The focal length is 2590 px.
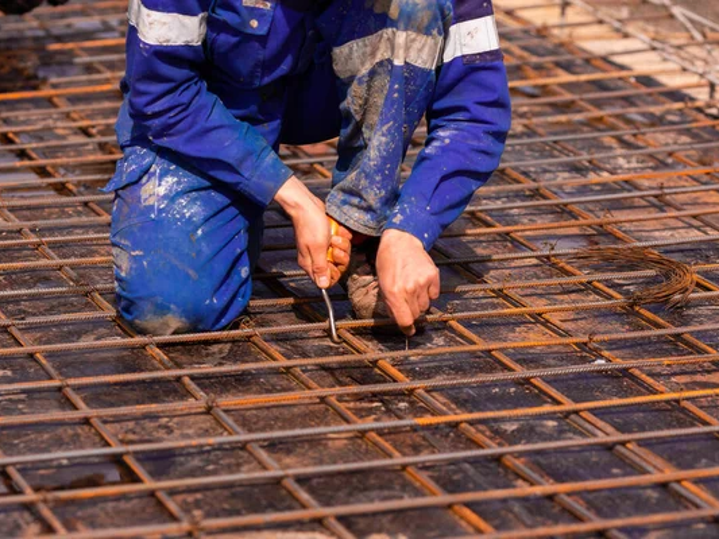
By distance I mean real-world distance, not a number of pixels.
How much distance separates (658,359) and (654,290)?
0.60 meters

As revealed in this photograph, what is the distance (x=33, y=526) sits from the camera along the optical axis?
14.4 ft

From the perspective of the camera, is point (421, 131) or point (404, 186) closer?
point (404, 186)

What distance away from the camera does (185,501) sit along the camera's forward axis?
4.57m

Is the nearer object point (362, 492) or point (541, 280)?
point (362, 492)

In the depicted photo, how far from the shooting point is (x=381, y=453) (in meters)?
4.93

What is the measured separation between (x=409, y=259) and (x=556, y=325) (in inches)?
27.0

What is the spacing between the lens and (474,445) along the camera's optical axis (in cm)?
502

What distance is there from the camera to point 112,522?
4418 mm

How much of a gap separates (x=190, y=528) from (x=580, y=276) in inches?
94.3

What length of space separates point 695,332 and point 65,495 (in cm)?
202

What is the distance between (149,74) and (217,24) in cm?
23

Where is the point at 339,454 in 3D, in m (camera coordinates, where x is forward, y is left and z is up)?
(4.93, 0.04, -0.35)

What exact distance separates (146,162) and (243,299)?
387 mm

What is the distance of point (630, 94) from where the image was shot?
9087 mm

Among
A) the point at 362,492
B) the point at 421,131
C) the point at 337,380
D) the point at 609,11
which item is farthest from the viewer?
the point at 609,11

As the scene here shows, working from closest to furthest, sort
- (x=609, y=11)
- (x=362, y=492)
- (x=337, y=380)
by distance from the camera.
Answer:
(x=362, y=492) < (x=337, y=380) < (x=609, y=11)

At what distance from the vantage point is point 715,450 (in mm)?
5067

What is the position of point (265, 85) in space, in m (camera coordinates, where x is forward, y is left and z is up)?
(5.93, 0.22, 0.42)

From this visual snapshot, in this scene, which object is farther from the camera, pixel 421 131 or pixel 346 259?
pixel 421 131

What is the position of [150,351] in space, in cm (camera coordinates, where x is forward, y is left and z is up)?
(568, 46, -18)

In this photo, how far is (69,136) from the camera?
8.45m

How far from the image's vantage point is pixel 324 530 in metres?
4.41
